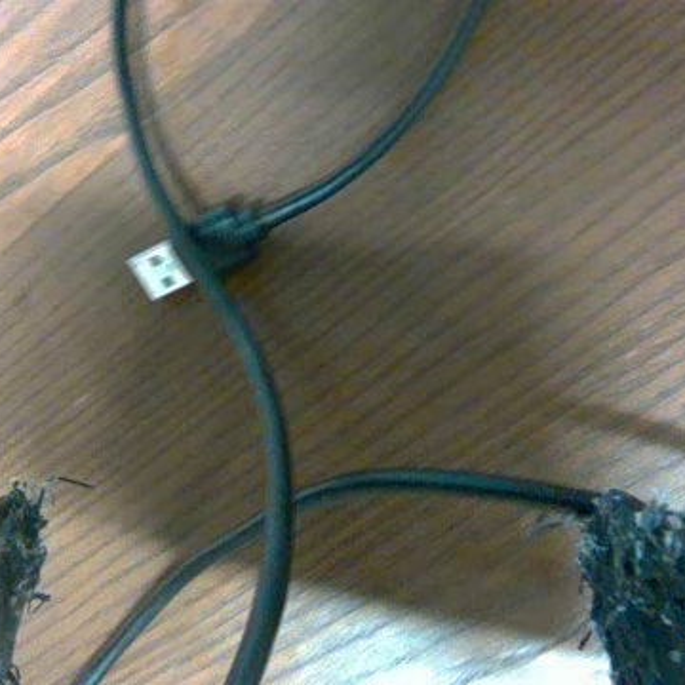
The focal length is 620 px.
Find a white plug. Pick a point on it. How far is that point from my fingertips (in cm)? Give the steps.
Where the fingertips would meet: pixel (297, 566), depth: about 9.5 cm
White plug: pixel (158, 269), depth: about 15.8 cm
Forward = object depth - fingertip depth = 15.8 - 9.5 = 6.3 cm
Right of the fingertips: about -3.5 cm
Down from the fingertips: about -5.3 cm
Distance = sqrt(forward^2 + right^2 + down^2) = sqrt(6.3^2 + (-3.5)^2 + (-5.3)^2) = 8.9 cm
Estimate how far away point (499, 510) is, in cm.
13.2
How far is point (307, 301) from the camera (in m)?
0.151
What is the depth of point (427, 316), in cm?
14.2
